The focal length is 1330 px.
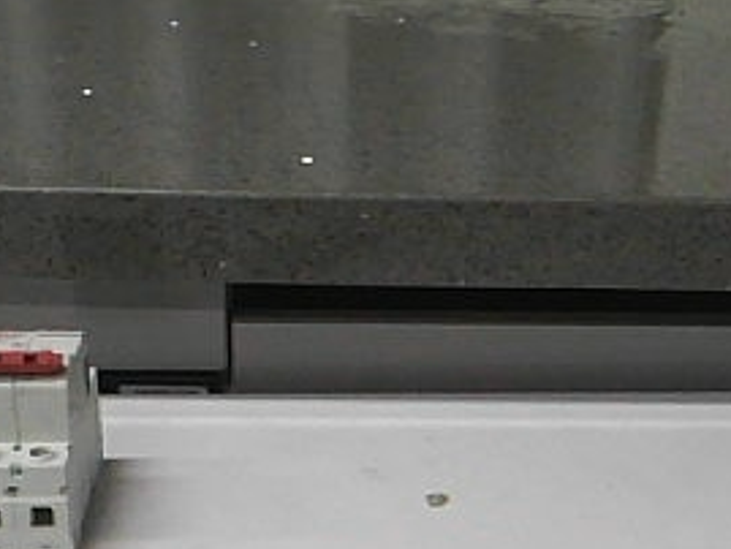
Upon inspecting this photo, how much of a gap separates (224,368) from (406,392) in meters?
0.08

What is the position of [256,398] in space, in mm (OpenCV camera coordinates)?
(-48, 54, 585)

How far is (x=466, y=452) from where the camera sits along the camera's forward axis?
545mm

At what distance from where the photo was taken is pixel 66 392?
17.86 inches

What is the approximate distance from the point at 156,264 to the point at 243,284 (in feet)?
0.14

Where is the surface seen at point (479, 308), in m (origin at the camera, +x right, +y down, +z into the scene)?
(0.051, 0.015, 0.594)

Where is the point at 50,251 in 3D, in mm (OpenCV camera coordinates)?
(-128, -9, 550)

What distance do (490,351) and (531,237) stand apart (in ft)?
0.22

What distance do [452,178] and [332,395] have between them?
0.359ft

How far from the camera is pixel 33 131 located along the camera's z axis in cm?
62.0

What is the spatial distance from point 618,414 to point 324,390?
0.13m

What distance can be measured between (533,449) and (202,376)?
15.1cm

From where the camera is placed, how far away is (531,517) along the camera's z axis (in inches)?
19.62

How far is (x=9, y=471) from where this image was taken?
17.51 inches

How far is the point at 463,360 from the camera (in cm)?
59.1

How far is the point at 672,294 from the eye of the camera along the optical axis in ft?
1.96

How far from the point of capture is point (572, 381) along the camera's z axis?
1.958ft

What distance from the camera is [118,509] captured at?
0.50 metres
